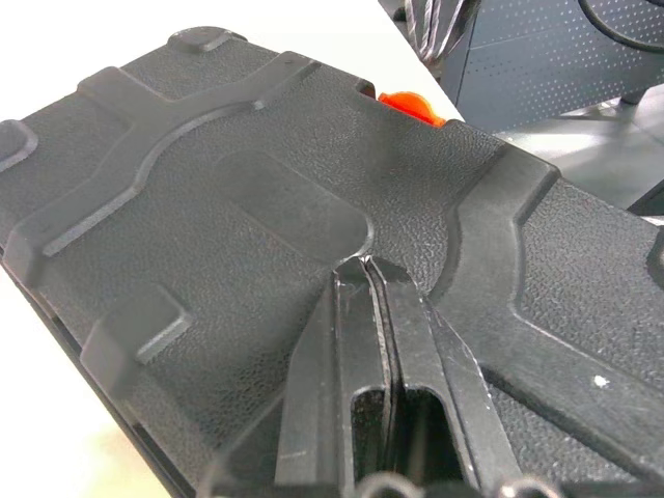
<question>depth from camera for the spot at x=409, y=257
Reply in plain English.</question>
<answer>About 125 millimeters.</answer>
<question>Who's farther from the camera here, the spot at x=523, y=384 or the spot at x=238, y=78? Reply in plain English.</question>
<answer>It would be the spot at x=238, y=78.</answer>
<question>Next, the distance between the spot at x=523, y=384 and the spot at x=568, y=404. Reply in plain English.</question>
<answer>~9 millimeters</answer>
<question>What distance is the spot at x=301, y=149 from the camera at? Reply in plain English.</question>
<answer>The depth is 139 millimeters.</answer>
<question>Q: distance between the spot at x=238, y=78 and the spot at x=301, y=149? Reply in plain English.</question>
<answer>Just about 58 millimeters.</answer>
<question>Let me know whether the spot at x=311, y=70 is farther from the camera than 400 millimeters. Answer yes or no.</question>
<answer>No.</answer>
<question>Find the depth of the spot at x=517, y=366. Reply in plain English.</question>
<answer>About 93 millimeters from the camera.</answer>
